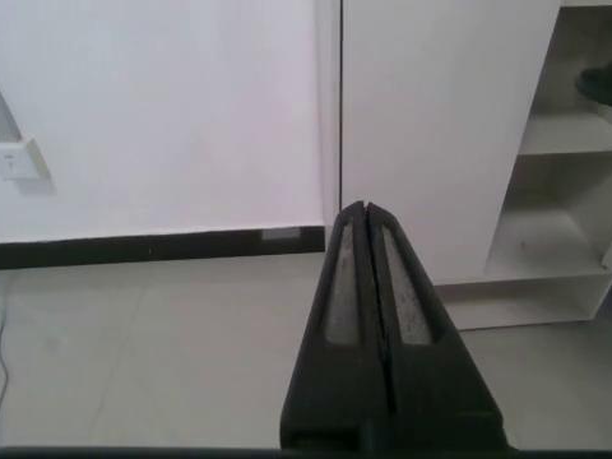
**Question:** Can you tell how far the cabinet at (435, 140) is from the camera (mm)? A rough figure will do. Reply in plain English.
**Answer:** It's roughly 479 mm from the lens.

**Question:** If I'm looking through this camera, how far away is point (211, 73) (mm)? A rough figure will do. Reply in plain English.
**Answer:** Maybe 652 mm.

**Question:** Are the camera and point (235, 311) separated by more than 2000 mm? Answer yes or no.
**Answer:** no

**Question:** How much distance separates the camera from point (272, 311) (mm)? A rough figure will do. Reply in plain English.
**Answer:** Point (272, 311) sits about 739 mm away.

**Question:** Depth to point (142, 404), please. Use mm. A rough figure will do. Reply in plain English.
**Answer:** It's roughly 627 mm from the lens.

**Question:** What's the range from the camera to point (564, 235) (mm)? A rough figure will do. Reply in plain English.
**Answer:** 688 mm.

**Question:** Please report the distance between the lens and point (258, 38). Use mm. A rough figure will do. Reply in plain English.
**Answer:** Roughly 629 mm.

